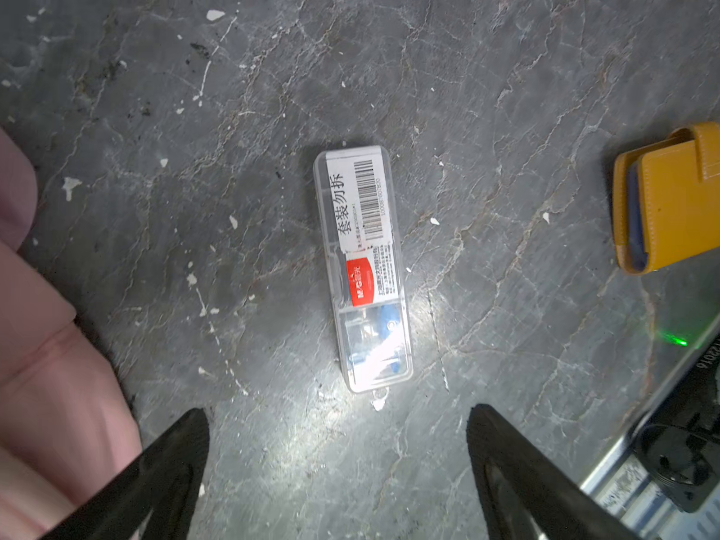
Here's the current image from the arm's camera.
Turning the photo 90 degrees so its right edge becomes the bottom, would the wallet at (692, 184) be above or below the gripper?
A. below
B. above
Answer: A. below
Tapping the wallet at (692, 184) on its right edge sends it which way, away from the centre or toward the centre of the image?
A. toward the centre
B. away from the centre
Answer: A. toward the centre
